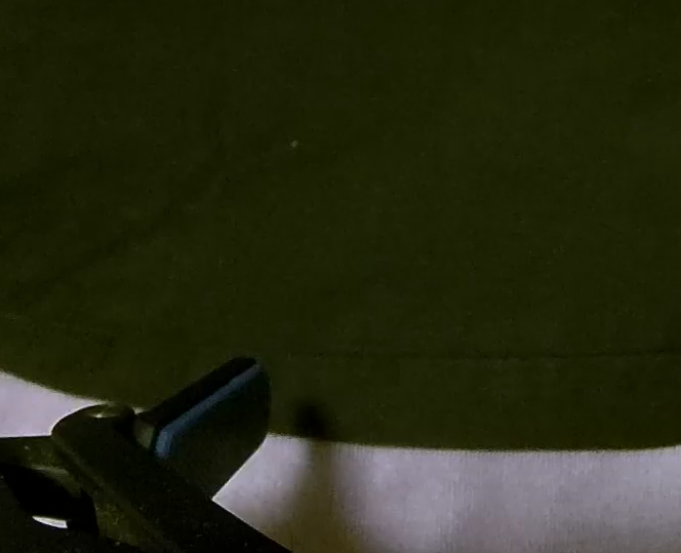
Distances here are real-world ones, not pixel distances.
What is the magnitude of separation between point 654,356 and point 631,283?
2.3cm

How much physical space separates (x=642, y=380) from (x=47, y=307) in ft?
0.540

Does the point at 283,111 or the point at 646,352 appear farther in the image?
the point at 283,111

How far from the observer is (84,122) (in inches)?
10.31

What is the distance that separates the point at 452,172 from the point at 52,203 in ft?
0.427

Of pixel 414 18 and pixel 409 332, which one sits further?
pixel 414 18

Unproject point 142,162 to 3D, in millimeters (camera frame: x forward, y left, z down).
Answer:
(245, 66, -35)

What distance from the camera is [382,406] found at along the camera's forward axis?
18.5 cm

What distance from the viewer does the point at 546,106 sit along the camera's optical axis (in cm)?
22.7

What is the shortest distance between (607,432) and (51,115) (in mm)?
217

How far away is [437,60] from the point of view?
0.813ft

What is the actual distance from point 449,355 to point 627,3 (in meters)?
0.153

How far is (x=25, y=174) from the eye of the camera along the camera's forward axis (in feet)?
0.816

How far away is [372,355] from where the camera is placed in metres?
0.192

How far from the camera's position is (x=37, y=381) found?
0.201 meters

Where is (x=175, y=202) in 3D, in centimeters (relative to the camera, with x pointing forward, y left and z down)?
(23.2, 5.1, -2.2)

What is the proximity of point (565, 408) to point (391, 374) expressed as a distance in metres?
0.043

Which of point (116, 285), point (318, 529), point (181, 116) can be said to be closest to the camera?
point (318, 529)

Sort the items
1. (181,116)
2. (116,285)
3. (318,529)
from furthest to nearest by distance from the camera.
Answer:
1. (181,116)
2. (116,285)
3. (318,529)

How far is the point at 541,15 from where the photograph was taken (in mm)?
253

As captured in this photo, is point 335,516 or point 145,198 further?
point 145,198

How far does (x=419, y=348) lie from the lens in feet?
0.623

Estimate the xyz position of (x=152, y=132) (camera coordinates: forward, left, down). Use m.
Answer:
(0.253, 0.065, -0.047)
